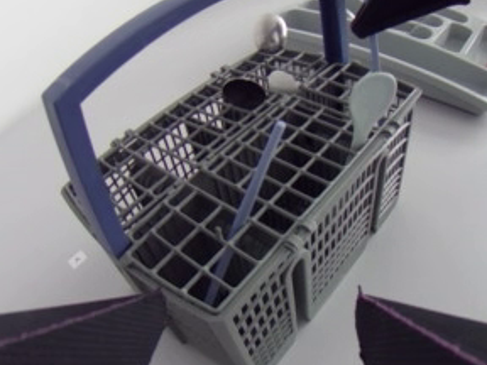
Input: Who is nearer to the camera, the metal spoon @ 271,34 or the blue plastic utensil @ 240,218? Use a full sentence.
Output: Between the metal spoon @ 271,34 and the blue plastic utensil @ 240,218, the one closer to the camera is the blue plastic utensil.
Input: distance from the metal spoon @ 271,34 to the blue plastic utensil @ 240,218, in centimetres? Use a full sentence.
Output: The real-world distance between the metal spoon @ 271,34 and the blue plastic utensil @ 240,218 is approximately 20 cm.
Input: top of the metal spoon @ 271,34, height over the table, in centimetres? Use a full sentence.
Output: The top of the metal spoon @ 271,34 is 15 cm above the table.
